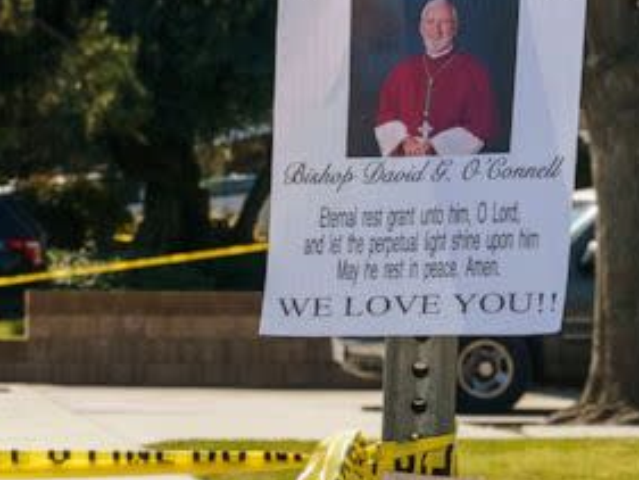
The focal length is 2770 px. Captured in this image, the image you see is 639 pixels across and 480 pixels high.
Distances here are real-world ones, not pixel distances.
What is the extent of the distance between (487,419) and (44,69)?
44.6 feet

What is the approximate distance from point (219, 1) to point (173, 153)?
2.08m

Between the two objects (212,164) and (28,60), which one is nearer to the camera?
(28,60)

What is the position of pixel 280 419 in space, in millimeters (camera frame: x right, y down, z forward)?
(-294, 1369, 21100)

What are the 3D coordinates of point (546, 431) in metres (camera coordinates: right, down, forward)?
(1.65, 1.39, 20.11)

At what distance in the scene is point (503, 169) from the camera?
6537 mm

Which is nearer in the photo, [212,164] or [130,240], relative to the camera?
[130,240]

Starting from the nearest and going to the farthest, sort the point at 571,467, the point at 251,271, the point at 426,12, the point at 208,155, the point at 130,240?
the point at 426,12
the point at 571,467
the point at 251,271
the point at 130,240
the point at 208,155

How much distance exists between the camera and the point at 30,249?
30.7 m

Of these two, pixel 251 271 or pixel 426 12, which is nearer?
pixel 426 12

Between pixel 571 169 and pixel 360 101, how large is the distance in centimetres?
54

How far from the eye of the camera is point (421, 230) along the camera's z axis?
653 centimetres

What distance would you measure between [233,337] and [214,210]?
40.3m

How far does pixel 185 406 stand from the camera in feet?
73.9

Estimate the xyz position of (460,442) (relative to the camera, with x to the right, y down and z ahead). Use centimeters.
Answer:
(98, 141, 1929)

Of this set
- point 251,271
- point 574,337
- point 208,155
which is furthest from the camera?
point 208,155

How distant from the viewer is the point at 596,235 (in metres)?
21.0

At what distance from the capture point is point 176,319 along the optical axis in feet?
82.0

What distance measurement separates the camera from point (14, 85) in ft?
114

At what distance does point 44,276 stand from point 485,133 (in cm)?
2022

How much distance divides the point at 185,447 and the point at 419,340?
39.5 feet

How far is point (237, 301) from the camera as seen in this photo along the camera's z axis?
2495cm

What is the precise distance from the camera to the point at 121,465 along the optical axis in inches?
306
